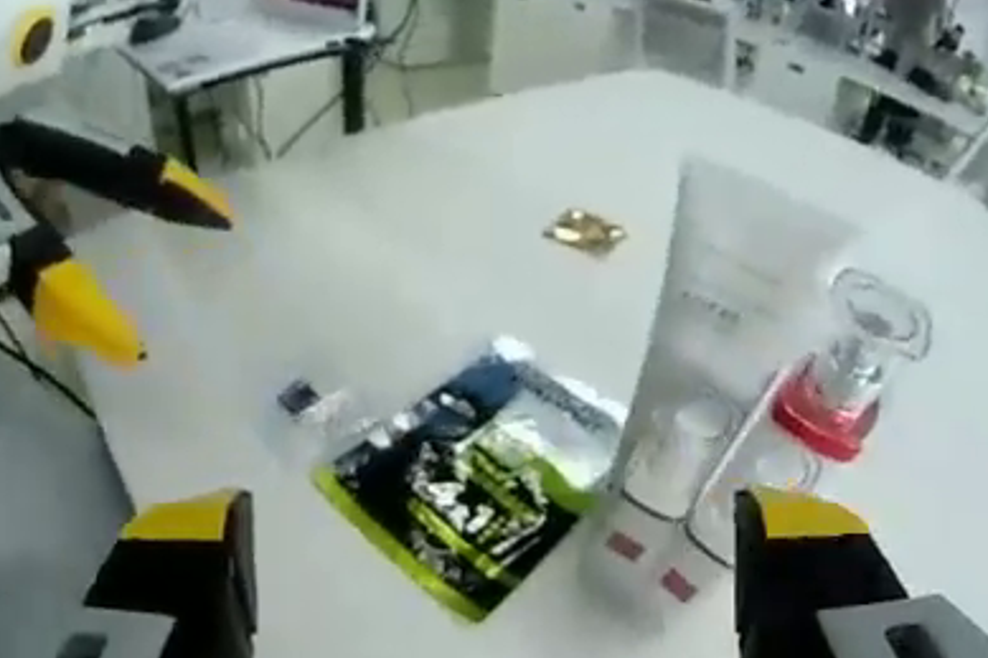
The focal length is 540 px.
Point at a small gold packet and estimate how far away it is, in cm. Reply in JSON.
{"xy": [585, 232], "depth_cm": 49.6}
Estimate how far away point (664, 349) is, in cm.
18.6
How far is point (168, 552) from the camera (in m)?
0.075
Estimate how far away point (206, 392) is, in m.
0.298
